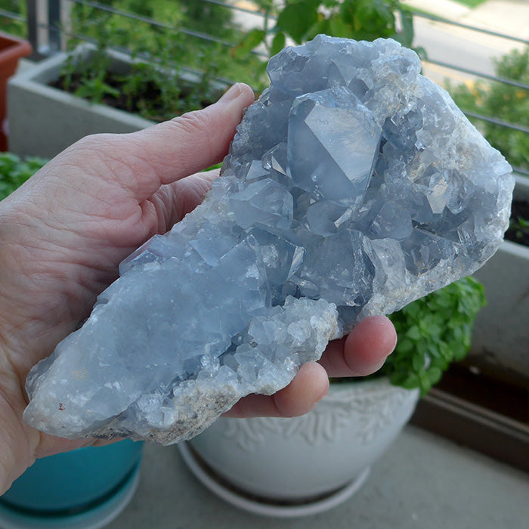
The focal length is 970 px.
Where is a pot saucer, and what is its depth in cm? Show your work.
Position in the image: (266, 503)
Opposite edges: (187, 467), (348, 499)
Span in pixels = sqrt((348 - 187)**2 + (499 - 467)**2) = 164 px
True span ~ 20.3 cm
Distance from the camera = focal length * true span / span in pixels = 970 * 20.3 / 164 = 120.1 cm
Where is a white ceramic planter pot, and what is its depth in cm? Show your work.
Position in the image: (308, 443)
Opposite edges: (213, 471), (412, 409)
Span in pixels = sqrt((412 - 213)**2 + (471 - 409)**2) = 208 px
True span ~ 24.1 cm
Distance from the camera = focal length * true span / span in pixels = 970 * 24.1 / 208 = 112.4 cm
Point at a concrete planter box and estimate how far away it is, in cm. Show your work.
Position in the image: (63, 109)
Opposite edges: (10, 119), (223, 85)
Span in pixels = sqrt((223 - 10)**2 + (119 - 85)**2) = 216 px
True span ~ 31.7 cm
Distance from the camera = focal length * true span / span in pixels = 970 * 31.7 / 216 = 142.4 cm
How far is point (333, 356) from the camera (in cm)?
92.9
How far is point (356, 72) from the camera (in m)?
0.852
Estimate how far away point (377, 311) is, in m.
0.875
